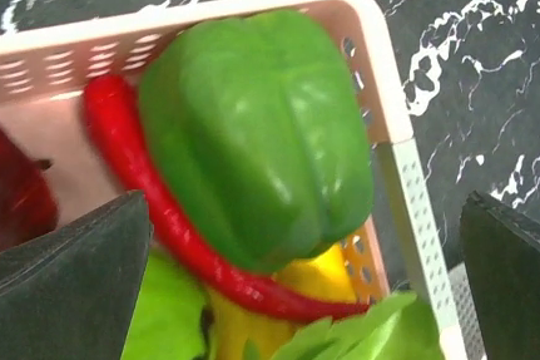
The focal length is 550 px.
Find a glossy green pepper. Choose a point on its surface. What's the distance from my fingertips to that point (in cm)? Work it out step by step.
Where the fingertips would meet: at (303, 199), depth ≈ 14.9 cm
Glossy green pepper: at (259, 149), depth ≈ 17.4 cm
Ahead = object depth - fingertip depth = 17.4 - 14.9 = 2.5 cm
Right of the fingertips ≈ -1.4 cm
Down from the fingertips ≈ -1.3 cm
Straight-line distance = √(ahead² + right² + down²) = √(2.5² + (-1.4)² + (-1.3)²) = 3.1 cm
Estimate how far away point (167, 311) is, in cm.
18.4
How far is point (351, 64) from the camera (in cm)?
21.8
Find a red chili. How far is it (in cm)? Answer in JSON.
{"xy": [256, 292], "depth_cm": 20.5}
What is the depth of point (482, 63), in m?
0.341
